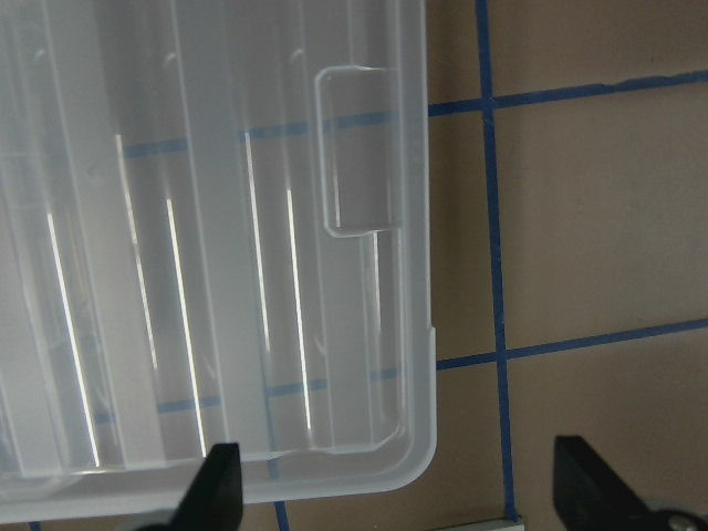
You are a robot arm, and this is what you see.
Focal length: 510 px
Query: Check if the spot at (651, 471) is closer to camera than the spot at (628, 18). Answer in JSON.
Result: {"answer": false}
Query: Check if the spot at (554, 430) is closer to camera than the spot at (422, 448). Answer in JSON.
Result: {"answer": false}
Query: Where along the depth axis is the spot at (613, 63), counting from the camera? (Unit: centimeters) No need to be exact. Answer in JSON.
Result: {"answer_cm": 45}
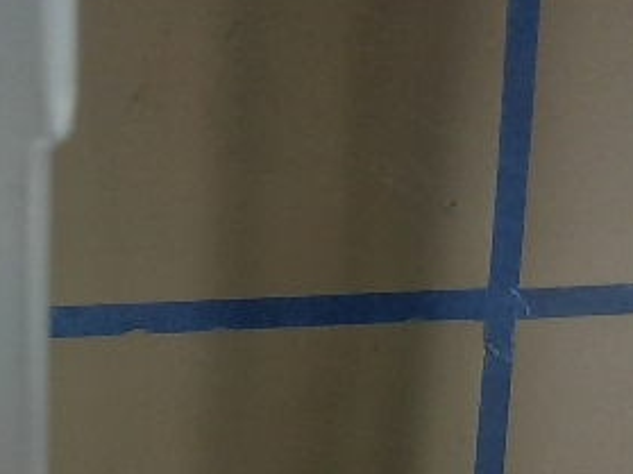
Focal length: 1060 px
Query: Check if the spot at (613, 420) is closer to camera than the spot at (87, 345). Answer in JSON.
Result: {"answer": false}
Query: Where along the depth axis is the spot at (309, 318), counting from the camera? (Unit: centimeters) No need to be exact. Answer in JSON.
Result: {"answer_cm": 33}
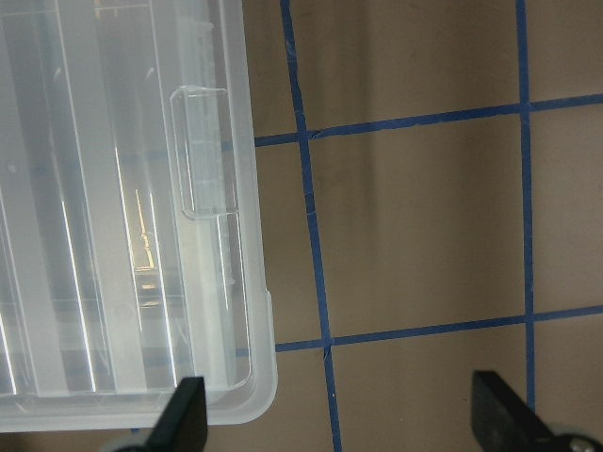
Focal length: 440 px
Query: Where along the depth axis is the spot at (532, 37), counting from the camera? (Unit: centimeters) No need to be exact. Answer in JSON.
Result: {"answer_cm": 45}
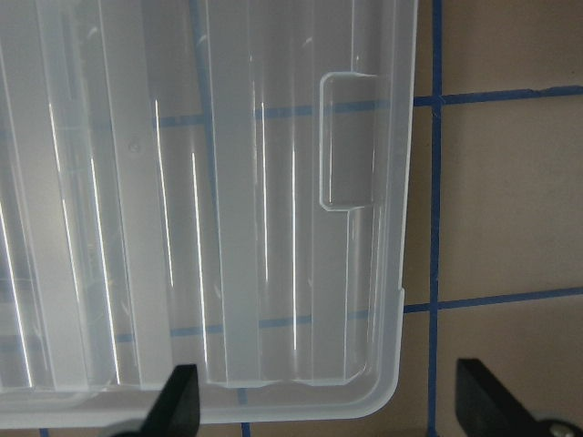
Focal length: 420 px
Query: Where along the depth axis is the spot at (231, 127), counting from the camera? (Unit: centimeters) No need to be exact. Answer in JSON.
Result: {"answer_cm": 38}
